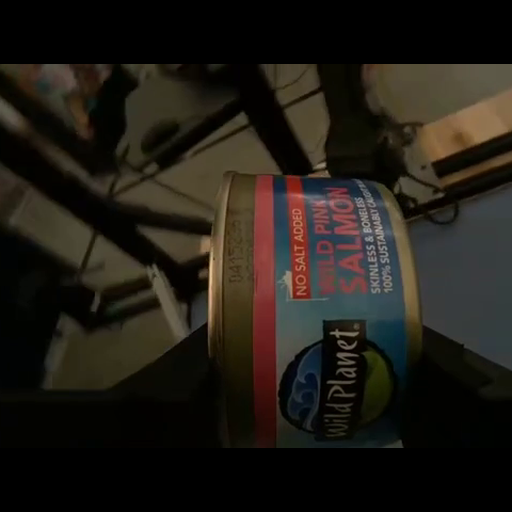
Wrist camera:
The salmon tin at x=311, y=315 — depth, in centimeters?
Around 7.3 cm.

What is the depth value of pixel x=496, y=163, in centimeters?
Around 47.0 cm.

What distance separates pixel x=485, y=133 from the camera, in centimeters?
Around 50.0 cm.

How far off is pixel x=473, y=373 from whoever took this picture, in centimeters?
Around 6.0 cm.

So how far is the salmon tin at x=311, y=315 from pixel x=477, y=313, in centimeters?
Around 40.6 cm.

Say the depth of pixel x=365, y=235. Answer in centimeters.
Around 8.0 cm.

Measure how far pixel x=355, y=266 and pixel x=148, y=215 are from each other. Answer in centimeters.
Around 45.2 cm.

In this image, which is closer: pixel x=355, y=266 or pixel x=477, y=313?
Pixel x=355, y=266.

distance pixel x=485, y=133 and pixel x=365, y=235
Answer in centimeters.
Around 55.9 cm.

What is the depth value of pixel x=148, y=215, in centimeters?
Around 49.1 cm.

